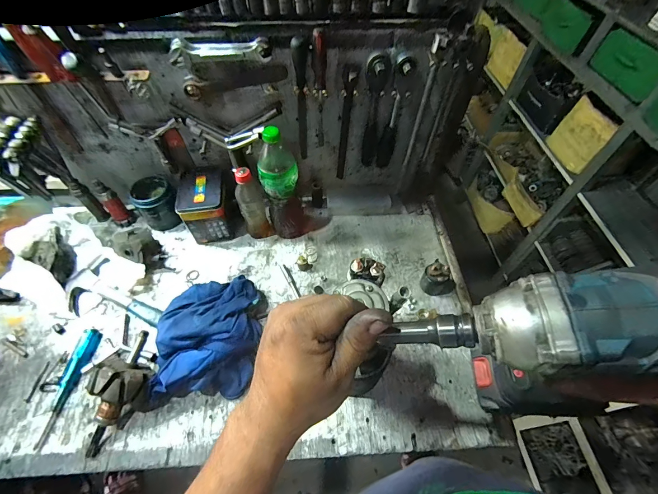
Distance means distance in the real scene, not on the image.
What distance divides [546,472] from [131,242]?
1.49 m

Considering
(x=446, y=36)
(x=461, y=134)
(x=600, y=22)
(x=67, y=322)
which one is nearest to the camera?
(x=446, y=36)

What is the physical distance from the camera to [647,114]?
90.0 cm

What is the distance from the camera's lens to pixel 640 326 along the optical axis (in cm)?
16.5

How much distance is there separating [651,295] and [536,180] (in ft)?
4.99

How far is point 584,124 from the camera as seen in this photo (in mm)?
1138

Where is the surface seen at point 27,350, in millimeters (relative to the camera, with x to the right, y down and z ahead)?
(-595, 205, 620)

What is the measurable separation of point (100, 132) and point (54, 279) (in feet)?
1.07

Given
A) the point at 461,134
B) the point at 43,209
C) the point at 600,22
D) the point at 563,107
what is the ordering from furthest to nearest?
the point at 461,134
the point at 563,107
the point at 600,22
the point at 43,209

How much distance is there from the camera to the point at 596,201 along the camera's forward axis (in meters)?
1.13

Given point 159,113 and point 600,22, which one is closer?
point 159,113

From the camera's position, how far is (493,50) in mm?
1618

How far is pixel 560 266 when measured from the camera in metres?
1.34

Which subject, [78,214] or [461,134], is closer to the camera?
[78,214]

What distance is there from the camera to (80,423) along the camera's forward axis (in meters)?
0.55

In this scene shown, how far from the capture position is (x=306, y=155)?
729 millimetres

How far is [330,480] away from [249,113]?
1324 mm

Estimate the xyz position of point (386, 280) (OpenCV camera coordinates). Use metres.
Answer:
(0.130, 0.075, 0.708)

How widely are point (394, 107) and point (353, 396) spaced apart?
0.56 metres

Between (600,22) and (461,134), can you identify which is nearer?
(600,22)

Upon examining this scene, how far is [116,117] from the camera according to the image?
0.60 meters

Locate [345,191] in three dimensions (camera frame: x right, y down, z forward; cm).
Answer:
(4.2, -14.0, 79.3)

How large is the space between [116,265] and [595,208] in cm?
150.2
